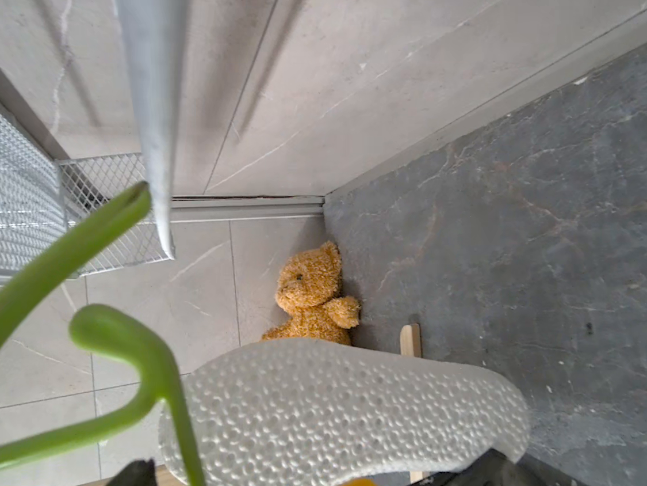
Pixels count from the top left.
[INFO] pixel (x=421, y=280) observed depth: 0.473m
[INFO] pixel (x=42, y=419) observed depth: 0.633m
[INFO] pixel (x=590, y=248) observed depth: 0.280m
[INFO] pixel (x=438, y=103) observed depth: 0.381m
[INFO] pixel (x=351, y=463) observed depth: 0.205m
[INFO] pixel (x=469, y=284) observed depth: 0.398m
